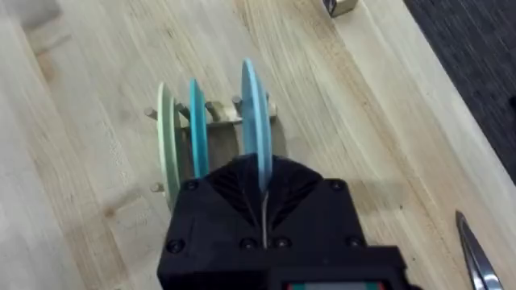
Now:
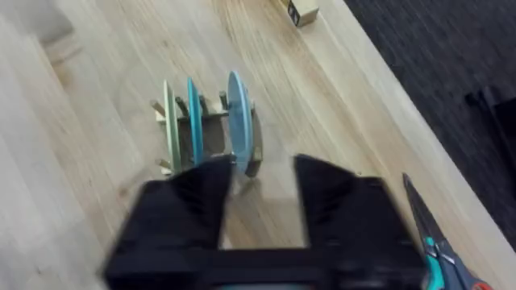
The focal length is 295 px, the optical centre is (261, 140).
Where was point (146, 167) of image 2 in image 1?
[137, 184]
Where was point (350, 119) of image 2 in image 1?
[392, 136]
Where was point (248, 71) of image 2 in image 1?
[267, 70]
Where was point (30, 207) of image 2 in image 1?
[1, 223]
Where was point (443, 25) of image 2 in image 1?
[489, 18]
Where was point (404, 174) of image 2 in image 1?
[458, 212]
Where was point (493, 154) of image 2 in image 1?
out of view
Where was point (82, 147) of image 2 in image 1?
[65, 155]
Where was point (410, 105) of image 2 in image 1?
[471, 122]
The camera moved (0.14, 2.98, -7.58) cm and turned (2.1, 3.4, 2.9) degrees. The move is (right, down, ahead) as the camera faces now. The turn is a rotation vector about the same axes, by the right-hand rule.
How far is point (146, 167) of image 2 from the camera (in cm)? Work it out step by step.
Match in image 1: (137, 184)
Lens distortion: small
Without the rotation = (137, 184) rotated by (-2.1, -3.4, -2.9) degrees = (118, 203)
Disparity in y = 203 - 167 = 36 px
Pixels from centre = 203 - 140 = 63 px
Depth = (focal length * move down - pixels from centre * move ahead) / disparity = (295 * 2.98 - 63 * (-7.58)) / 36 = (879.1 - (-477.54)) / 36 = 1356.64 / 36 = 37.7 cm
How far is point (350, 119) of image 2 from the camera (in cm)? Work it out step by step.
Match in image 1: (392, 136)
Lens distortion: small
Without the rotation = (392, 136) rotated by (-2.1, -3.4, -2.9) degrees = (371, 141)
Disparity in y = 141 - 119 = 22 px
Pixels from centre = 141 - 140 = 1 px
Depth = (focal length * move down - pixels from centre * move ahead) / disparity = (295 * 2.98 - 1 * (-7.58)) / 22 = (879.1 - (-7.58)) / 22 = 886.68 / 22 = 40.3 cm
